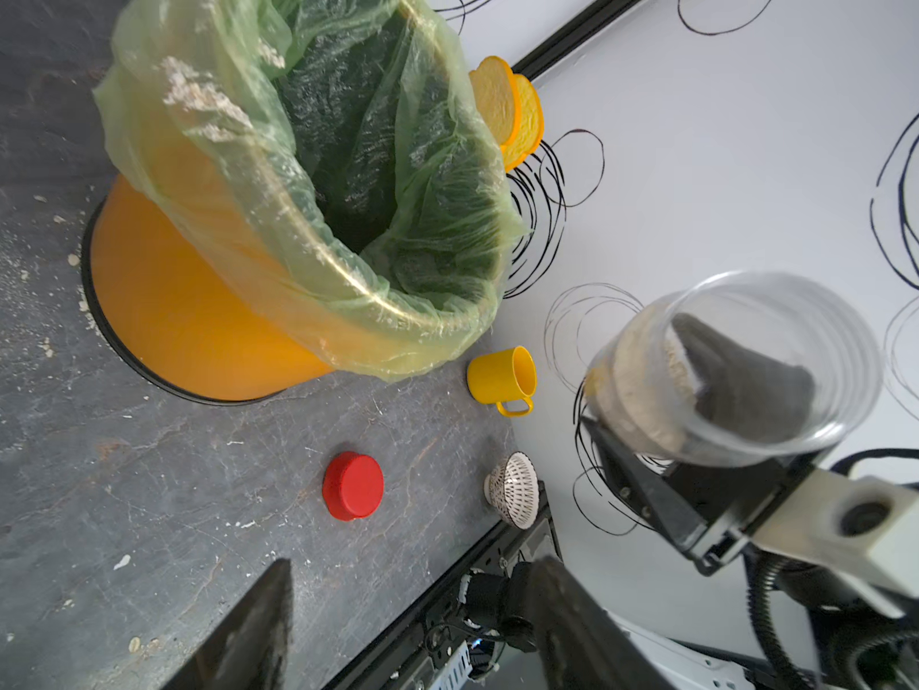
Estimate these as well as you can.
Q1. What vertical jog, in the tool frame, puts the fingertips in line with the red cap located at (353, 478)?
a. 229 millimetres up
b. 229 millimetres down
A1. b.

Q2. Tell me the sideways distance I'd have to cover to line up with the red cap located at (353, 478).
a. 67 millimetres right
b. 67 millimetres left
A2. b.

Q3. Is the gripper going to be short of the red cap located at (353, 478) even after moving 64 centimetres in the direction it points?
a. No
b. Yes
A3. a.

